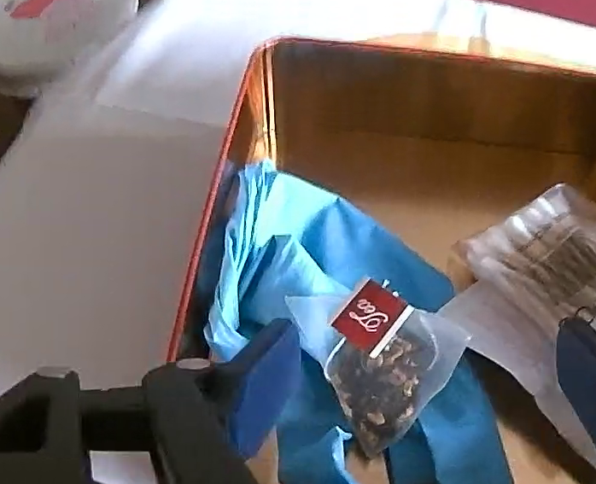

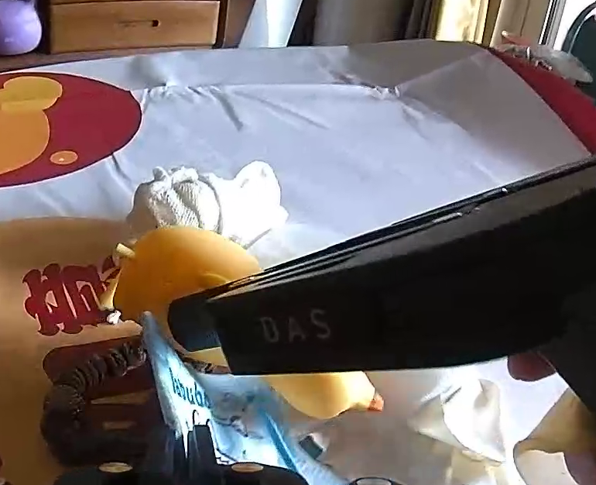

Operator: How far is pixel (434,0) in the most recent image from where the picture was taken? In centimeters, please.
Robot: 169.2 centimeters.
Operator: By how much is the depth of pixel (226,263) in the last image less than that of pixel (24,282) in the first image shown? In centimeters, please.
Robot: 7.4 centimeters.
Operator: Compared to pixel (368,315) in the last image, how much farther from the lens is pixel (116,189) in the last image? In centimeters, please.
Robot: 24.2 centimeters.
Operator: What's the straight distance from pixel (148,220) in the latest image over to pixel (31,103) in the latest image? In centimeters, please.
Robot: 24.2 centimeters.
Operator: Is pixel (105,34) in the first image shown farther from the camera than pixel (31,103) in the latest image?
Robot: Yes.
